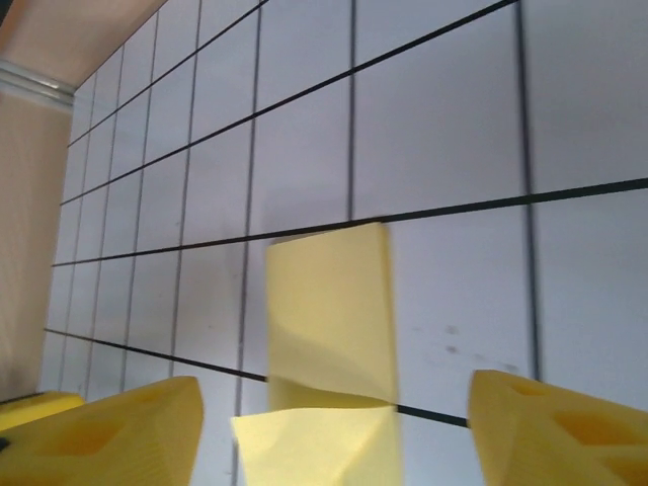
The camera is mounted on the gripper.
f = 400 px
the spot at pixel column 261, row 360 distance from viewpoint - 11.0 inches
nearest pick (the paper at column 329, row 305, the spot at pixel column 596, row 85) - the spot at pixel column 596, row 85
the spot at pixel column 93, row 391 vs the spot at pixel column 448, row 71 closest - the spot at pixel column 448, row 71
